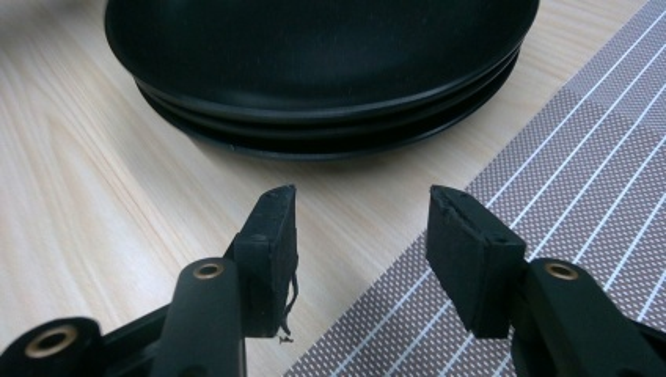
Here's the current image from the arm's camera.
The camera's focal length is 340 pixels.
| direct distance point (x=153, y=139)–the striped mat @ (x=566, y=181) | 20.6 centimeters |
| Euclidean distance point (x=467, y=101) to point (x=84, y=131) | 20.1 centimeters |
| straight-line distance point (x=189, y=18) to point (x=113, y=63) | 6.7 centimeters |
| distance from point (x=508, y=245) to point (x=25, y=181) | 21.8 centimeters |
